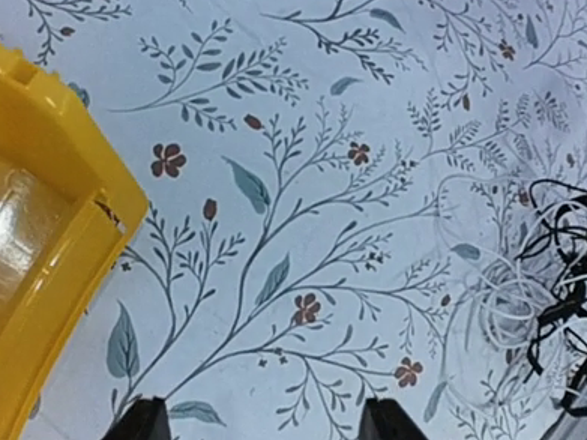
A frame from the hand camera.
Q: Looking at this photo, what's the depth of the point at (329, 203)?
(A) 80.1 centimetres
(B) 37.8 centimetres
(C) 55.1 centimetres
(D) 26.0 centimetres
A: D
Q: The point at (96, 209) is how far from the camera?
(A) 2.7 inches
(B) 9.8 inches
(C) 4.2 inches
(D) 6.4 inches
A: D
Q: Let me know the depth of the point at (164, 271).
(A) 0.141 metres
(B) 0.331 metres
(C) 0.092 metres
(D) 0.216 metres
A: D
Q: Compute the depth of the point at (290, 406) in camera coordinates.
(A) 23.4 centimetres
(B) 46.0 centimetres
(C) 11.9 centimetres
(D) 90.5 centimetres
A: A
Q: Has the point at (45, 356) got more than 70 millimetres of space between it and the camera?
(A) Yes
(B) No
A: A
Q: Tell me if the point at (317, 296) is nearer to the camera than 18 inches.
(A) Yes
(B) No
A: A
